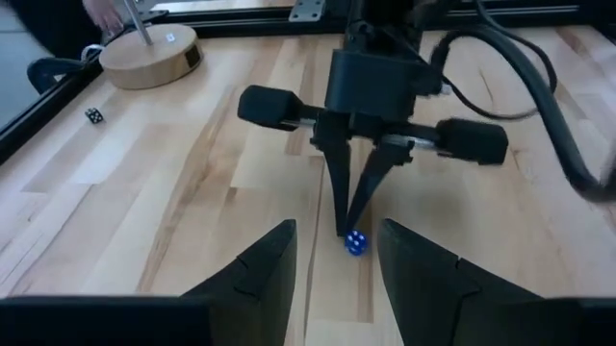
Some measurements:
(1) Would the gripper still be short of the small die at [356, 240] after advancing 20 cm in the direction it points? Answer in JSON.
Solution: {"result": false}
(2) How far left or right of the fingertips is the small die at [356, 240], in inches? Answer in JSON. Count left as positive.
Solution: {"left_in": -1.0}
